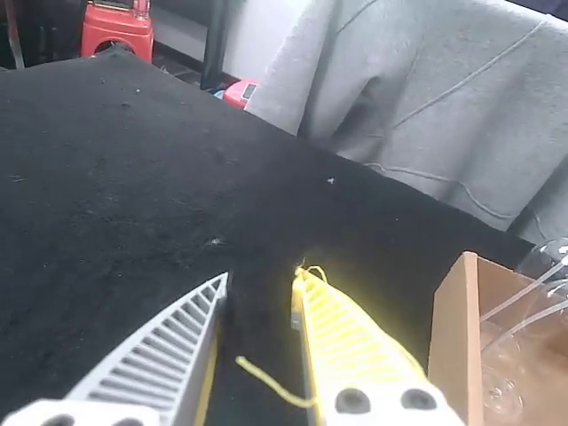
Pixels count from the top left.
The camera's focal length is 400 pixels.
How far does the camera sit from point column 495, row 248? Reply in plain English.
0.422 meters or so.
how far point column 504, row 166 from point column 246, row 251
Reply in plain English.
approx 0.449 meters
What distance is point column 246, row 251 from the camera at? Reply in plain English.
Roughly 0.326 meters.
